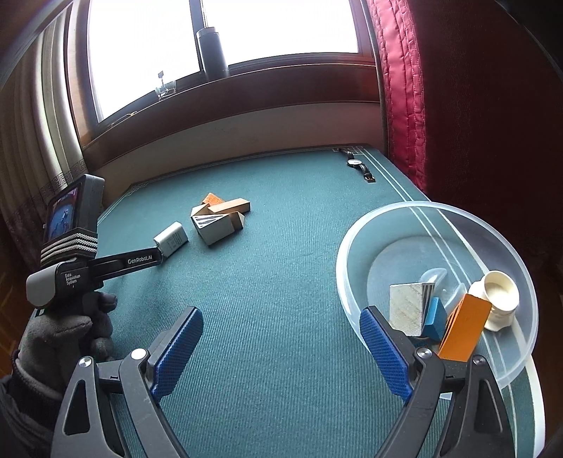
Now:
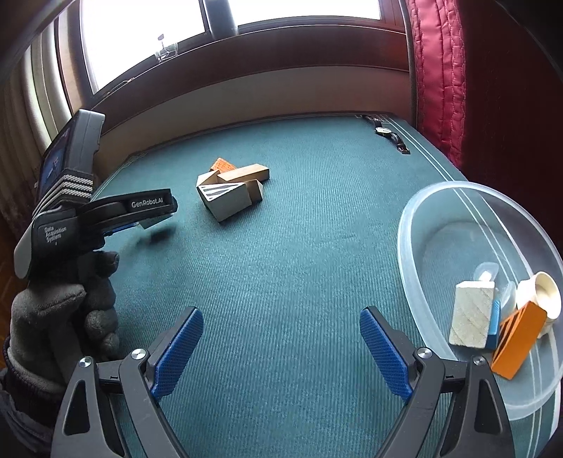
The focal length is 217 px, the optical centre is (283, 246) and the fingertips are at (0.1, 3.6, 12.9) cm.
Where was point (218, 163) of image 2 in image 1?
[209, 198]
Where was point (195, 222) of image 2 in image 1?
[189, 245]
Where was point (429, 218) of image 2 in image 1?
[378, 234]
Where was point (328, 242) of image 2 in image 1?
[291, 259]
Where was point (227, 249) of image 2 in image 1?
[214, 266]
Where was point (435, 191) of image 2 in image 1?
[387, 210]
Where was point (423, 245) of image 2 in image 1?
[370, 257]
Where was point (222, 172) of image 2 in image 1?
[212, 205]
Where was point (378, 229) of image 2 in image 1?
[333, 247]
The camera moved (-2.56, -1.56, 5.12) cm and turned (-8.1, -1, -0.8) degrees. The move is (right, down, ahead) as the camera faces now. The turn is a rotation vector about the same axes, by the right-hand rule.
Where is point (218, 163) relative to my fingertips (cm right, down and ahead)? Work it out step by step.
In image 1: (209, 198)
Lens distortion: small
Without the rotation = (209, 198) rotated by (8.1, 1, 0.8) degrees = (211, 164)
Parallax in x = 211 - 218 = -7 px, too small to triangulate
Depth: about 25.5 cm
Right of the camera: about -8.3 cm
Down from the camera: about -10.6 cm
Offset = (right, down, depth) - fingertips = (-8.3, -10.6, 25.5) - (0.1, 3.6, 12.9) = (-8.4, -14.2, 12.6) cm
Is that point where the fingertips would close? no
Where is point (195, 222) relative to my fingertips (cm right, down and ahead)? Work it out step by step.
In image 1: (189, 245)
Lens distortion: small
Without the rotation = (189, 245) rotated by (8.1, 1, 0.8) degrees = (193, 213)
Parallax in y = 213 - 222 = -9 px, too small to triangulate
Depth: about 22.6 cm
Right of the camera: about -9.7 cm
Down from the camera: about -2.6 cm
Offset = (right, down, depth) - fingertips = (-9.7, -2.6, 22.6) - (0.1, 3.6, 12.9) = (-9.8, -6.2, 9.7) cm
Is that point where the fingertips would close? no
